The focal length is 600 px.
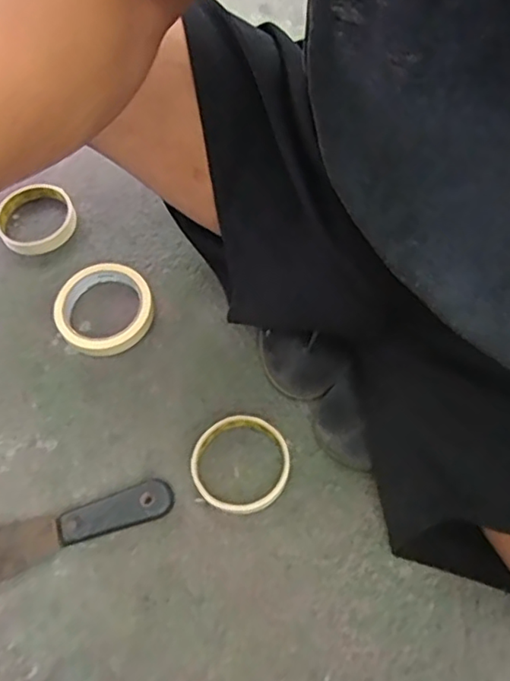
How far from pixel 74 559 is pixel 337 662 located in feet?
0.752

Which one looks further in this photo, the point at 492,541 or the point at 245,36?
the point at 245,36

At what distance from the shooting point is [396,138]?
1.039 ft

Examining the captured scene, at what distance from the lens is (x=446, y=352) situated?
43.5 cm

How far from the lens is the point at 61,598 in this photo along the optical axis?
498 millimetres

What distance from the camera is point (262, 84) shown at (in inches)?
18.30

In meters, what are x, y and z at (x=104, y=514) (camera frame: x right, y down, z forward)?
(-0.128, 0.147, 0.513)

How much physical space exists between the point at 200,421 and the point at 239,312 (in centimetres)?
10.9

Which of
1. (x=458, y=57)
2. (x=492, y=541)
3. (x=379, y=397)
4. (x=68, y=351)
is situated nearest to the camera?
(x=458, y=57)

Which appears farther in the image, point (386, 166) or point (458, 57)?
point (386, 166)

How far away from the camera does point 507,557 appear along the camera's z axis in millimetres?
377

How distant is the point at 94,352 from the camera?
0.593 metres

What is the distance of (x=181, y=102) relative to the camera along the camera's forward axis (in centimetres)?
44.9

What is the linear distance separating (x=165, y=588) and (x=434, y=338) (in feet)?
0.974

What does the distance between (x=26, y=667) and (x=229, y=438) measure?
0.786 ft

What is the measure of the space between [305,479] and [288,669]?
14.6 cm

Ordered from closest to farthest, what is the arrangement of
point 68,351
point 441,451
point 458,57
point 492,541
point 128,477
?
1. point 458,57
2. point 492,541
3. point 441,451
4. point 128,477
5. point 68,351

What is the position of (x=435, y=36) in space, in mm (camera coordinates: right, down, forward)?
(81, -135, 263)

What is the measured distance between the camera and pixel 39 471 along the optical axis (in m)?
0.546

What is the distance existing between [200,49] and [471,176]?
256mm

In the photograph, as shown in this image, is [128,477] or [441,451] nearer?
[441,451]

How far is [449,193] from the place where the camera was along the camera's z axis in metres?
0.317

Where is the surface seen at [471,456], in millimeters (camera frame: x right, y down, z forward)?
(147, 79, 413)
